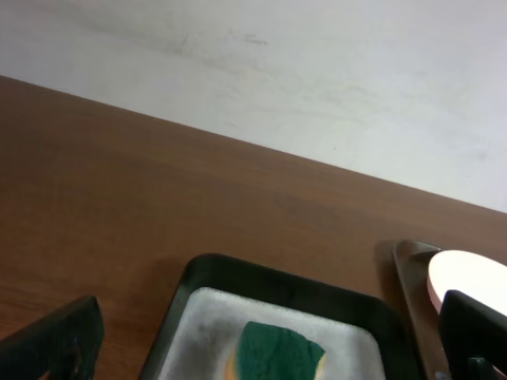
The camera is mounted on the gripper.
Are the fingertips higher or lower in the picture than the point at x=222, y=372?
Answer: In the picture, the fingertips appear higher than the point at x=222, y=372.
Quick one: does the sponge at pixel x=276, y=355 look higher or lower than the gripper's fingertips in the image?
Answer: The sponge at pixel x=276, y=355 is lower in the image.
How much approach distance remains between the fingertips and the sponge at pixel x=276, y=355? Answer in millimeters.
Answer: Something like 94mm.
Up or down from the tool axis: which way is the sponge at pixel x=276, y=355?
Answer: Move the gripper down.
